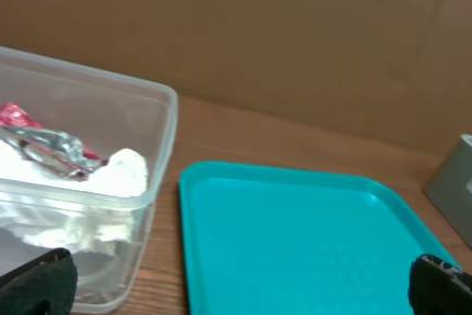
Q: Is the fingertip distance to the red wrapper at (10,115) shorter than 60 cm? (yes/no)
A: Yes
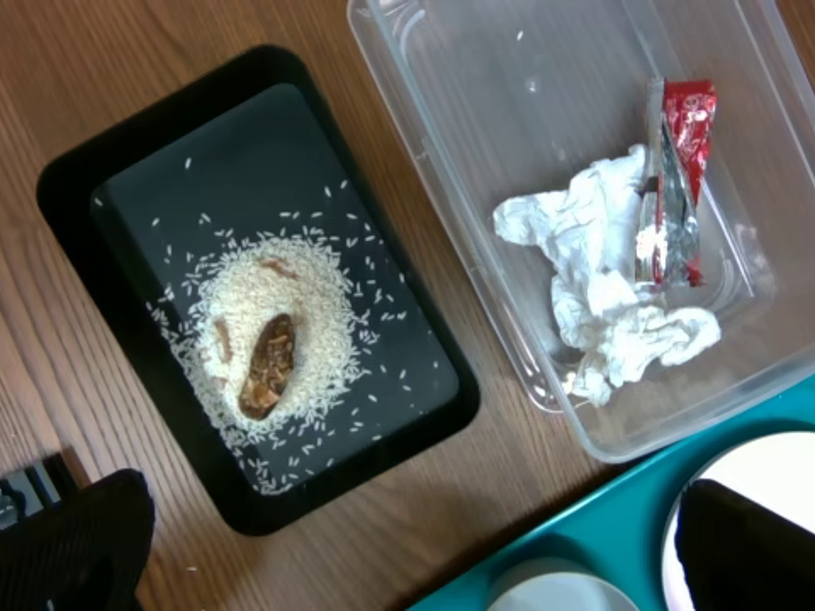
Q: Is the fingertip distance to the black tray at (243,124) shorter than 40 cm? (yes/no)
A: Yes
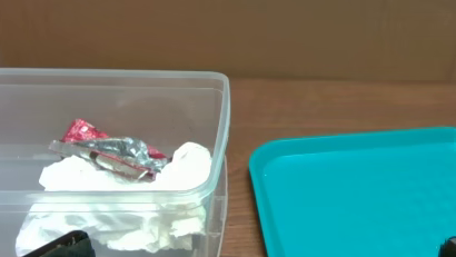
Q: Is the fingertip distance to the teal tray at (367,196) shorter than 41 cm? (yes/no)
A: Yes
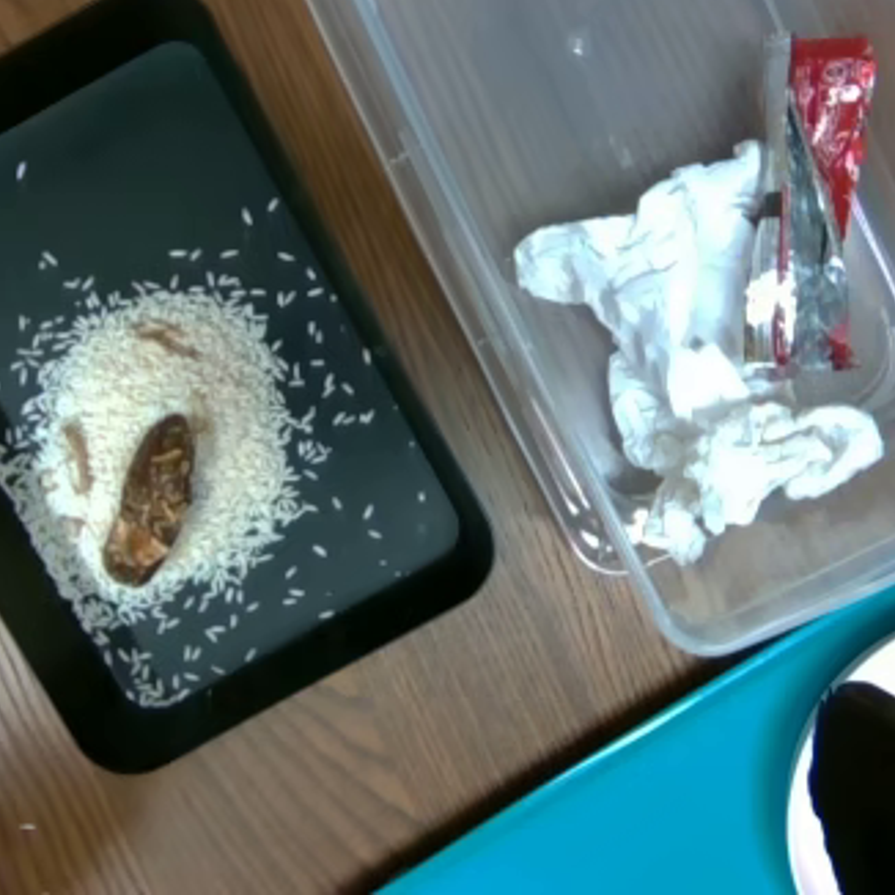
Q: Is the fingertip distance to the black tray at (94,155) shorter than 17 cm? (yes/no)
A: No
